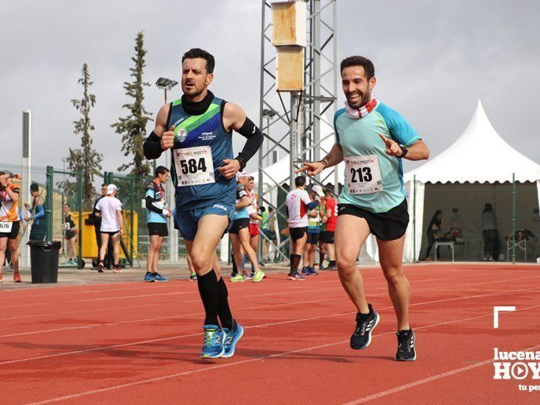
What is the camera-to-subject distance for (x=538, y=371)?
20.5 ft

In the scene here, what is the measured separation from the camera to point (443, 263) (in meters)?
29.0

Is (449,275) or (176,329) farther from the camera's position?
(449,275)

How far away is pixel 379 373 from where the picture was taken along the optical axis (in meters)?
6.18

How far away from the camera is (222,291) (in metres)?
7.15

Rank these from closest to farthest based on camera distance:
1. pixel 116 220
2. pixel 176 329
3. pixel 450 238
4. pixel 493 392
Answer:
pixel 493 392
pixel 176 329
pixel 116 220
pixel 450 238

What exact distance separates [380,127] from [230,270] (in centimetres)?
1681

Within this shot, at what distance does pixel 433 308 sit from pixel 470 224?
68.3 ft

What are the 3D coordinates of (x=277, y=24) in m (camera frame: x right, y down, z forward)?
(0.19, -4.55, 23.79)

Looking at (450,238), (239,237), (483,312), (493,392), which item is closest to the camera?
(493,392)

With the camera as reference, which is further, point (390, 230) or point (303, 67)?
point (303, 67)

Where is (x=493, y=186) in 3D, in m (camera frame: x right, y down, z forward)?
(7.49, -0.53, 31.28)

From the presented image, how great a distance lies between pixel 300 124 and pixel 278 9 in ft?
10.2

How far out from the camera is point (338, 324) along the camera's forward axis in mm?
9554

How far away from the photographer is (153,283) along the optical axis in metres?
17.7

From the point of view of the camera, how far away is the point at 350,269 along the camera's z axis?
22.4 ft

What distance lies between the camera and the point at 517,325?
367 inches

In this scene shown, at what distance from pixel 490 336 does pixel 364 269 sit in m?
15.9

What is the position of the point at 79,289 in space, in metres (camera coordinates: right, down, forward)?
(-3.29, 1.49, 16.00)

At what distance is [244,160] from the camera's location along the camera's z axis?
23.7 feet

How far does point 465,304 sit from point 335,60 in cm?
1371

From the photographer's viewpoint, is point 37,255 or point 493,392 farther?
point 37,255

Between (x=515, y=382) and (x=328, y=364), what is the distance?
1354mm
